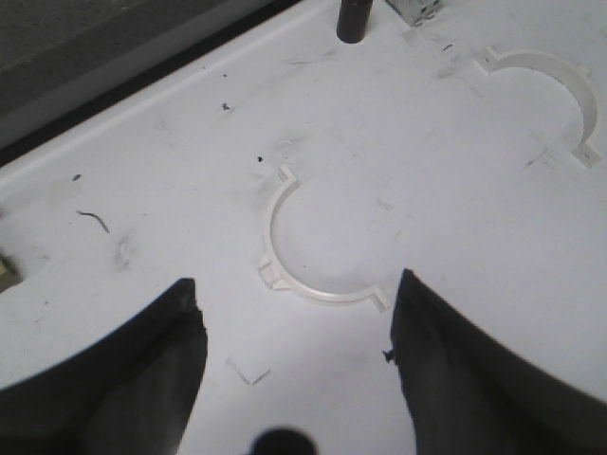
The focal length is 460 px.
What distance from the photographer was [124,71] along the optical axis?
42.6cm

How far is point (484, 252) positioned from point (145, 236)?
0.290 metres

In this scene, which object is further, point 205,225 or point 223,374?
point 205,225

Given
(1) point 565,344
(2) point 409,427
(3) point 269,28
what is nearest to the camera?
(2) point 409,427

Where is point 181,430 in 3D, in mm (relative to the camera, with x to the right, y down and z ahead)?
(-27, 49, 102)

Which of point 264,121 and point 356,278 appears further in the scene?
point 264,121

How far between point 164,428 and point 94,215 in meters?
0.342

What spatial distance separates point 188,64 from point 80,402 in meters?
0.436

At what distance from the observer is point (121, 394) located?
7.2 cm

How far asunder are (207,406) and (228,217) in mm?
150

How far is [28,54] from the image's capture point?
13.27 inches

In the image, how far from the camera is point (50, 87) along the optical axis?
0.377 m

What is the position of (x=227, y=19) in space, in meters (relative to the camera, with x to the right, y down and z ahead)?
(-0.076, -0.185, 0.462)

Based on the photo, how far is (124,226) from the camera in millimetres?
395

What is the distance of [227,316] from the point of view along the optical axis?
0.372 metres

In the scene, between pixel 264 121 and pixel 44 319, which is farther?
pixel 264 121

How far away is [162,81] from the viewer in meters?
0.450

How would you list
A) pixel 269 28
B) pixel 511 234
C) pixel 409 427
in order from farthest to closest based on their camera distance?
1. pixel 269 28
2. pixel 511 234
3. pixel 409 427

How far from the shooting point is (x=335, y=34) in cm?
48.5

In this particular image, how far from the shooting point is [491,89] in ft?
1.543

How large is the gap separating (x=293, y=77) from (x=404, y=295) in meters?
0.382

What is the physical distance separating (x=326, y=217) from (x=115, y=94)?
0.230 metres

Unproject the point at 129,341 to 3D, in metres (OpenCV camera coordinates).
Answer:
(-0.031, 0.024, 0.083)
